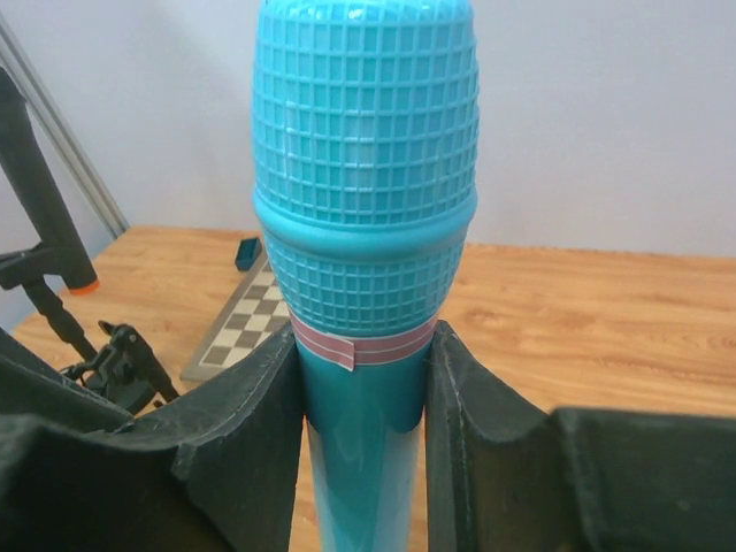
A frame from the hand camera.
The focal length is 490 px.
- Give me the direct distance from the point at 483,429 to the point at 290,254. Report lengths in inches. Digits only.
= 1.8
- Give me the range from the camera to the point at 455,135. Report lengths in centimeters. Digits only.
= 8.0
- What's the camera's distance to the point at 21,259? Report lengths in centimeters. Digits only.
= 51.5
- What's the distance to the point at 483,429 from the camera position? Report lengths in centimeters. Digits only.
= 6.7
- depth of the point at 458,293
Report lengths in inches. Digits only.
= 26.4
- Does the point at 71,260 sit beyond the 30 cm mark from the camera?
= Yes.
